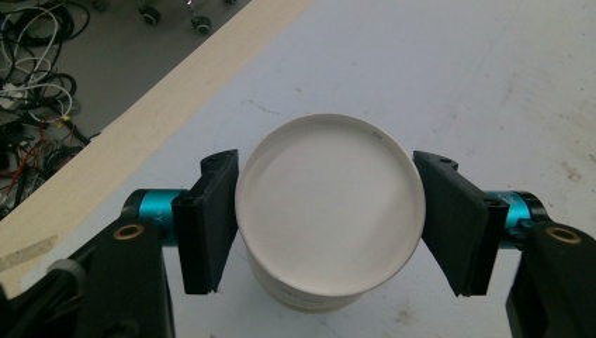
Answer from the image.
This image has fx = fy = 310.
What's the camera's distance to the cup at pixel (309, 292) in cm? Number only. 6.9
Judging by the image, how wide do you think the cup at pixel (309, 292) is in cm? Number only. 4.7
